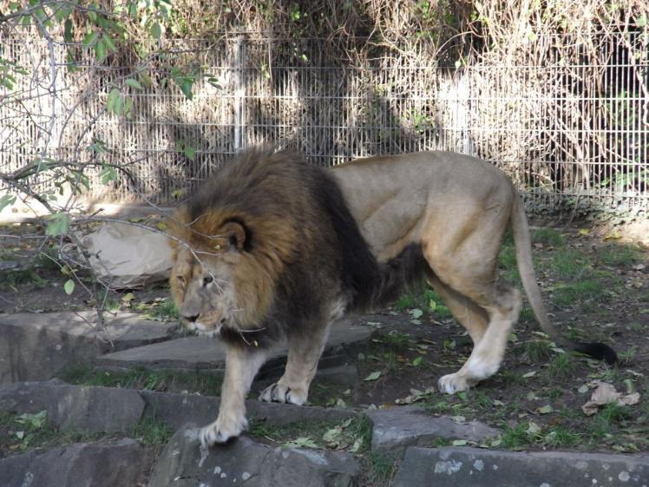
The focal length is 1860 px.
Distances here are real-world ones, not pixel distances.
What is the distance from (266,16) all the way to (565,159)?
4103 mm

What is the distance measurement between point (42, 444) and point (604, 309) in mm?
4268

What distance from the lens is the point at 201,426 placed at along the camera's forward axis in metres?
8.89

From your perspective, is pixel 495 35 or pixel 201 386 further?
pixel 495 35

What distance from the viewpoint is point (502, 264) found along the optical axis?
14508mm

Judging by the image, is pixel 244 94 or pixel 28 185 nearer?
pixel 28 185

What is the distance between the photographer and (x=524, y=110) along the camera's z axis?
1809 centimetres

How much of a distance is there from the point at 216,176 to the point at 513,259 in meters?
6.15

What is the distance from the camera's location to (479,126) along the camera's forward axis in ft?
60.5

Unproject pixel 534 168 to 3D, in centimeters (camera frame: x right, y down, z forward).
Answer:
(205, -73, 1812)

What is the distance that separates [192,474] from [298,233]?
1.21 m

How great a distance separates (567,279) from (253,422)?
17.6ft

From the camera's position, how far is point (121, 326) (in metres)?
11.8

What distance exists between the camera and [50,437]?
9398 millimetres

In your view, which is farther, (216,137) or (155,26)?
(216,137)

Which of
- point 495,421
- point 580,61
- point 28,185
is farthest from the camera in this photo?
point 580,61

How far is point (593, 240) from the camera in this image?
16.8 m

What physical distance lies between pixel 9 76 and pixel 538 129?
10.2 meters

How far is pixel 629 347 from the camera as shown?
10273 millimetres

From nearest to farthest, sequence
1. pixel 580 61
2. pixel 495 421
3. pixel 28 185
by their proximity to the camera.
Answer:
pixel 28 185, pixel 495 421, pixel 580 61

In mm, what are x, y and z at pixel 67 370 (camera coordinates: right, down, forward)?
(-1481, 729, 10687)

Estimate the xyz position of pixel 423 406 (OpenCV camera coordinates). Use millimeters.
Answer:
(468, 768, 8742)

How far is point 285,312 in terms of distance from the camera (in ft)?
28.4
